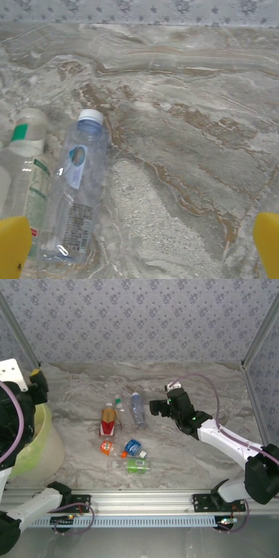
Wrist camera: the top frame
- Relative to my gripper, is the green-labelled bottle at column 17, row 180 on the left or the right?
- Left
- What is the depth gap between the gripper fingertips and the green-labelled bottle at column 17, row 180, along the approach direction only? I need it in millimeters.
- About 135 mm
